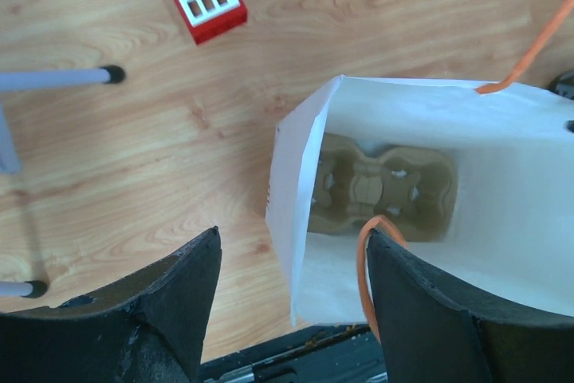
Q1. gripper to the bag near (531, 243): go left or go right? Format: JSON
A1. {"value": "right"}

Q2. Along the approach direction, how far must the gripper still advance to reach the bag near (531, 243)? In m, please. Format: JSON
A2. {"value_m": 0.063}

